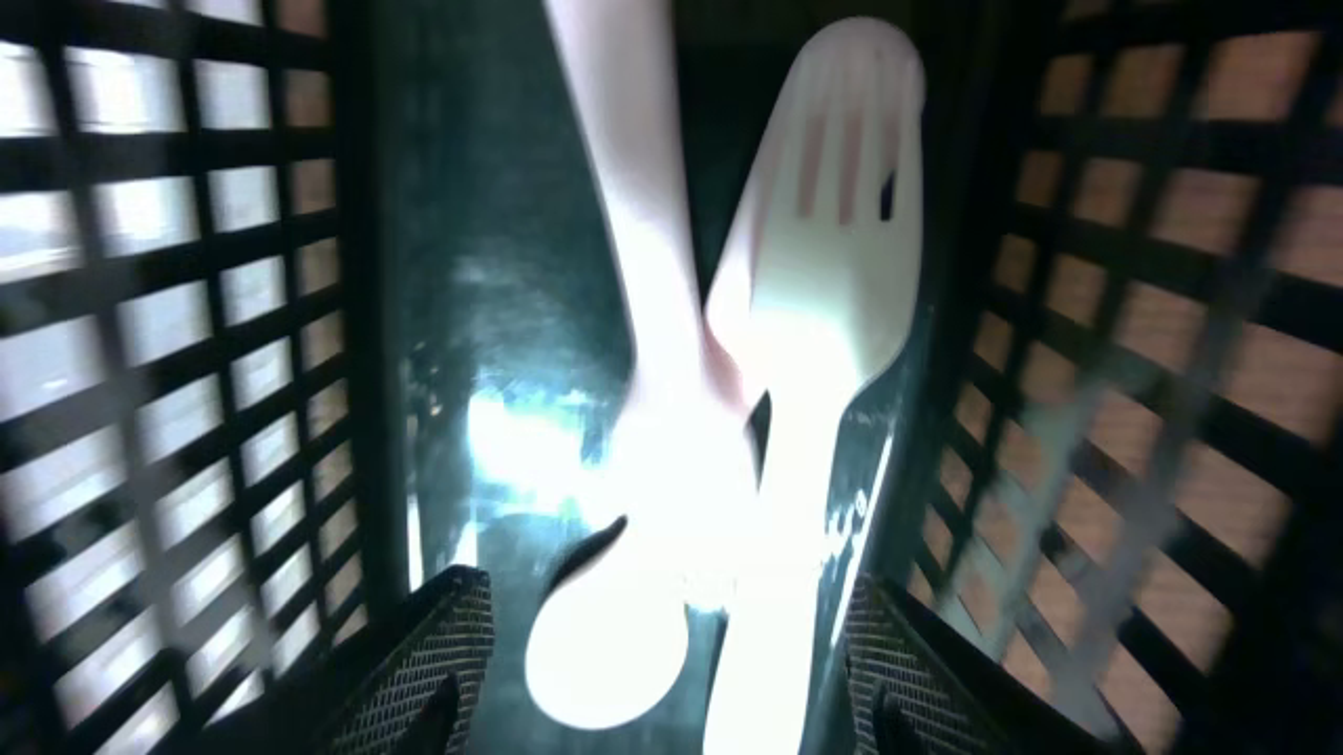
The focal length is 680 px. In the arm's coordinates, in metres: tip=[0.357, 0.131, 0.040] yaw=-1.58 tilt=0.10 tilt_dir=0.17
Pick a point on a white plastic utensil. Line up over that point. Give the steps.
White plastic utensil: pixel (813, 338)
Where the gripper would land: (668, 510)
Offset right in the picture ≈ 0.023 m
Offset up in the picture ≈ 0.033 m
Picture right, in the arm's axes = (cos(yaw), sin(yaw)) = (cos(-1.58), sin(-1.58)) = (-0.009, -1.000)
Picture up, in the arm's axes = (-sin(yaw), cos(yaw)) = (1.000, -0.009)
Move = offset right × picture right + offset up × picture up = 0.023 × (-0.009, -1.000) + 0.033 × (1.000, -0.009) = (0.033, -0.023) m
Goal = tip + move = (0.357, 0.131) + (0.033, -0.023) = (0.390, 0.108) m
Length of the move = √(0.033² + (-0.023)²) = 0.040 m
Lined up to begin with (within 0.02 m)? 0.040 ≥ 0.02, so no
